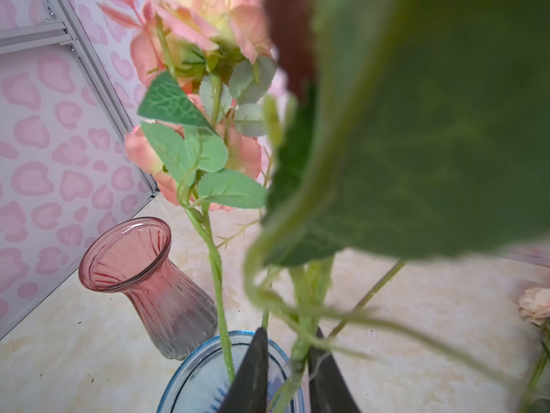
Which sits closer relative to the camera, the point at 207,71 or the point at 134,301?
the point at 207,71

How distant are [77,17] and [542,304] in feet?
3.295

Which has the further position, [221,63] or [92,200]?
[92,200]

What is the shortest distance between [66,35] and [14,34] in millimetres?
85

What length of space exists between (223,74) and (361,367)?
0.399 metres

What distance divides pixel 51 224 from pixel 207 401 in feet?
2.054

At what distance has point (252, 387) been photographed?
0.211 ft

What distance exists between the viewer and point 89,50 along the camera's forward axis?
1.803 ft

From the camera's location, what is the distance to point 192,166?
130 mm

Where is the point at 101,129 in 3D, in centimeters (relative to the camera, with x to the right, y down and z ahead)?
(-45.6, -19.0, 63.4)

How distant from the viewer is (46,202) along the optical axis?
557mm

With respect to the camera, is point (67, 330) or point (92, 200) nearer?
point (67, 330)

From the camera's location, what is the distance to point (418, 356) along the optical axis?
1.124ft

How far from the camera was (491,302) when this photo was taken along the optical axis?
38.1cm

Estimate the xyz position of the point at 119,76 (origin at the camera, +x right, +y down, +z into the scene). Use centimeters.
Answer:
(-37.7, -29.5, 58.2)

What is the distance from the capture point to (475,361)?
32.7 cm

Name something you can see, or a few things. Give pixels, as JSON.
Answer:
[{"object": "stem", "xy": [306, 293]}]

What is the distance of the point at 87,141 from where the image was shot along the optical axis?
0.611 m
